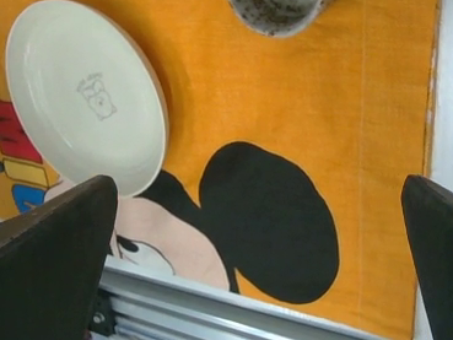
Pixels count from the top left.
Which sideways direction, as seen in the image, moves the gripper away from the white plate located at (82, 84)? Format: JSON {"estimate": "right"}
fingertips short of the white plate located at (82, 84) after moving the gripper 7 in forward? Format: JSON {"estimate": true}
